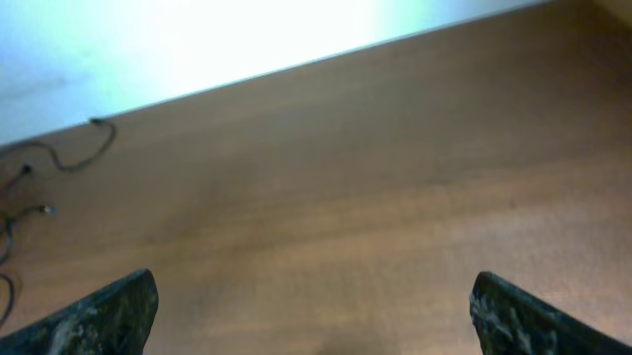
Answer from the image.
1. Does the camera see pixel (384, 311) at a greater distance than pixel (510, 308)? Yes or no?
Yes.
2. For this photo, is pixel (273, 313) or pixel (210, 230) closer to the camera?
Pixel (273, 313).
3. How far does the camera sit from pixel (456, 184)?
50.2 cm.
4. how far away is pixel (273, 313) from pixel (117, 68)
69.4 cm.
